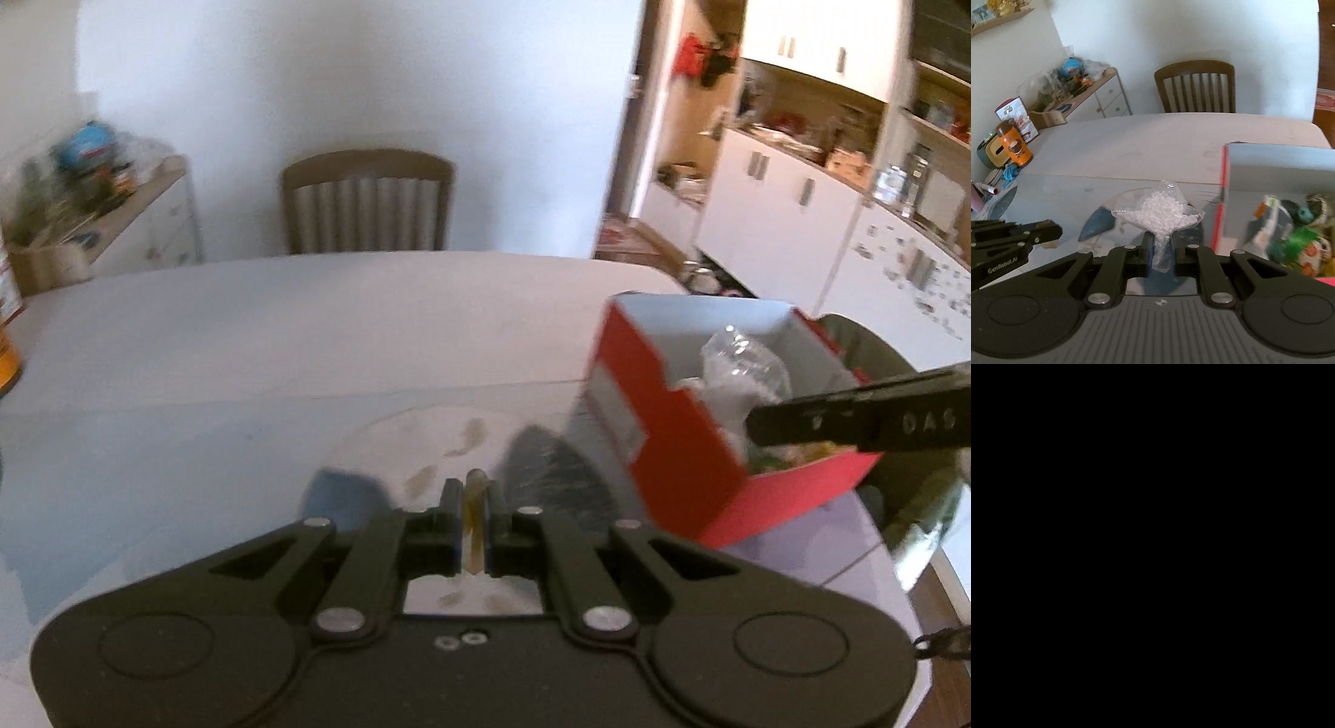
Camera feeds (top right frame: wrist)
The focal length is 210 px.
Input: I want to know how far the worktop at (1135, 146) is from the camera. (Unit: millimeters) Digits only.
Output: 576
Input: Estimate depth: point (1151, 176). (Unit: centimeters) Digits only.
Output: 47.1
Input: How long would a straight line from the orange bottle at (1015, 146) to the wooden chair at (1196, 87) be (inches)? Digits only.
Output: 38.8
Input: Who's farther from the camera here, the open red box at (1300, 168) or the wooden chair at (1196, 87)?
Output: wooden chair
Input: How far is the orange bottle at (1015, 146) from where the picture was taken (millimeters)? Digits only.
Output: 644
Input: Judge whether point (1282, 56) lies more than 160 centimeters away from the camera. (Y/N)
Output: N
